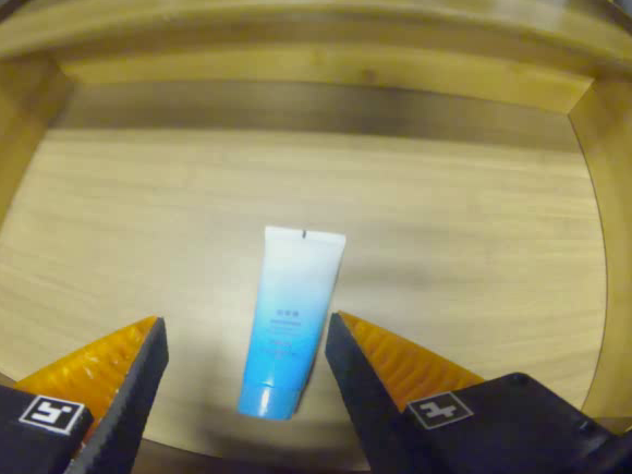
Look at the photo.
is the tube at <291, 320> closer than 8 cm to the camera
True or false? False
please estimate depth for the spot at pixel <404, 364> Close to 11.1 cm.
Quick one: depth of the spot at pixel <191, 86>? That's 26.2 cm.
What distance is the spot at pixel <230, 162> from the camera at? The depth is 23.4 cm.
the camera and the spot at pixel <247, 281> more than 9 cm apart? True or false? True
